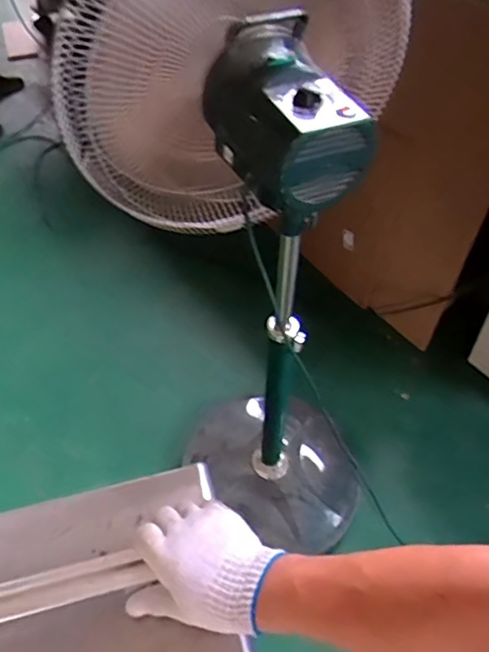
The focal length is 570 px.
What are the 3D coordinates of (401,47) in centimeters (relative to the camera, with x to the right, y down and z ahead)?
(24.1, -42.8, 84.9)

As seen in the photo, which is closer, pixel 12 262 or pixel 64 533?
pixel 64 533

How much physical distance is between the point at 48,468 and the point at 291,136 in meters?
1.282

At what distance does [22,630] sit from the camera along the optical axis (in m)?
0.573

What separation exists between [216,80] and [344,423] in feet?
3.740

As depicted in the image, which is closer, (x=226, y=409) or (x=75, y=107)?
(x=75, y=107)

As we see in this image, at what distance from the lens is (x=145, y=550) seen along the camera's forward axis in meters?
0.574

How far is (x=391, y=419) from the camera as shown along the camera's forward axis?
5.207ft

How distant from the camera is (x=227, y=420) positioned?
5.334 ft

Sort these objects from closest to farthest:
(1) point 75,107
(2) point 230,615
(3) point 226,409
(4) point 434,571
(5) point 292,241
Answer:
(4) point 434,571
(2) point 230,615
(1) point 75,107
(5) point 292,241
(3) point 226,409

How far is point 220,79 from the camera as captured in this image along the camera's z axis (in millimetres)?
659

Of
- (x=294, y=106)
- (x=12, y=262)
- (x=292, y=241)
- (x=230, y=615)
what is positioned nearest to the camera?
(x=230, y=615)

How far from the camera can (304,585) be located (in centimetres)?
49.7

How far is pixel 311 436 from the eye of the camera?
1.631 metres

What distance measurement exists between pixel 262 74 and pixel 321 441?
118.9cm

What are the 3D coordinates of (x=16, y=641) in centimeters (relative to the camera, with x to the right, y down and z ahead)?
(-22.1, 30.2, 57.1)

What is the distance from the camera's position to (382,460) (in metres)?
1.640

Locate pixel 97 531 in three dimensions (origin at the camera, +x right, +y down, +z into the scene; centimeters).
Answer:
(-16.3, 22.3, 64.1)

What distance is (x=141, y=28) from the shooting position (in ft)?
2.006

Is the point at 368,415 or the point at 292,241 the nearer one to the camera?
the point at 292,241

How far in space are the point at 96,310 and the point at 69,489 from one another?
2.832ft

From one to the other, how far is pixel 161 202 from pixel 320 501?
35.53 inches

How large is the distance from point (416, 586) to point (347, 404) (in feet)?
3.791
